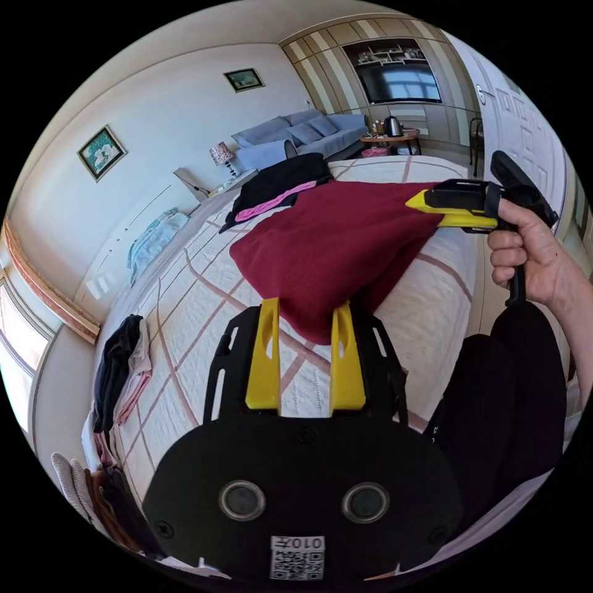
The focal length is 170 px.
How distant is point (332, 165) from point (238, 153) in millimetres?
1902

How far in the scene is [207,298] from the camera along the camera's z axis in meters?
0.355

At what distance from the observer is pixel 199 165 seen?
4.899 ft

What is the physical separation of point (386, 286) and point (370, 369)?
6.01 inches

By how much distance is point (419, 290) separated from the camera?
182 mm

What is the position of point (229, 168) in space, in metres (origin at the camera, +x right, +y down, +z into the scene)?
(-0.888, -1.712, 1.717)

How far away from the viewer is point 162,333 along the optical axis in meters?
0.372

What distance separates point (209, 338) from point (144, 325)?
35.3 centimetres

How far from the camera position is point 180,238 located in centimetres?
98.9

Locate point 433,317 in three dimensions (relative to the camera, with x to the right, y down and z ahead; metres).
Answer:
(0.156, 0.017, 0.164)

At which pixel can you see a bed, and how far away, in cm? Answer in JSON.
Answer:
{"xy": [204, 290], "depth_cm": 38.1}

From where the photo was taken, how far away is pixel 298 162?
487mm

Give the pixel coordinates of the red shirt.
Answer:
[327, 247]

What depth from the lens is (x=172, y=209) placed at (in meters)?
1.462

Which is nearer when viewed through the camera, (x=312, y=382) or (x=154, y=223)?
(x=312, y=382)

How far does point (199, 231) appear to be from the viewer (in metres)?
0.774

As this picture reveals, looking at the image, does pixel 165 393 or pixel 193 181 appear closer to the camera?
pixel 165 393

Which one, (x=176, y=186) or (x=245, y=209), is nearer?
(x=245, y=209)

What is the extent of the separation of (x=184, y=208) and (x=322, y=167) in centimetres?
191.6
